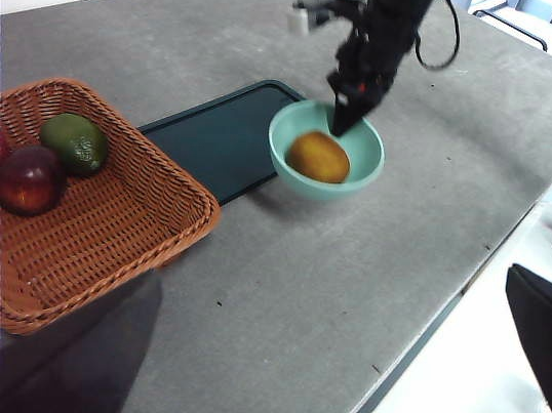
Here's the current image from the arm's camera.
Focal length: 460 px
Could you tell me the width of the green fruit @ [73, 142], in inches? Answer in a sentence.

From the image, the width of the green fruit @ [73, 142] is estimated at 2.0 in.

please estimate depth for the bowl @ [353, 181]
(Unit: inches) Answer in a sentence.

From the viewpoint of this photo, the bowl @ [353, 181] is 20.4 in away.

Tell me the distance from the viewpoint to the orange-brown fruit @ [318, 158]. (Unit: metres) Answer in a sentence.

Measured from the camera, the orange-brown fruit @ [318, 158] is 0.516 m away.

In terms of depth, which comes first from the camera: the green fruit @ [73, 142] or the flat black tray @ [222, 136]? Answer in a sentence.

Between the green fruit @ [73, 142] and the flat black tray @ [222, 136], the lens is nearest to the green fruit.

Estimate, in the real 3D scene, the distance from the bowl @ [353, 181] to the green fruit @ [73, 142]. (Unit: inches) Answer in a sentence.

The green fruit @ [73, 142] lies at a distance from the bowl @ [353, 181] of about 11.6 in.

